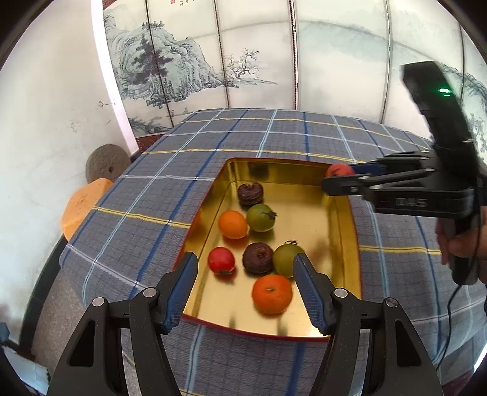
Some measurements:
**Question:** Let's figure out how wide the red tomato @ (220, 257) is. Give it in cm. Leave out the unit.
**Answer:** 2.9

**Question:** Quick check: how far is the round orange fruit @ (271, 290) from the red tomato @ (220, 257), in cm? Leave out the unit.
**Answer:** 6.4

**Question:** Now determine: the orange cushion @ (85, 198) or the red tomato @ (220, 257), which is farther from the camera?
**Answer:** orange cushion

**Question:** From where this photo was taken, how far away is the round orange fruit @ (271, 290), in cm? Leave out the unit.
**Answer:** 15.6

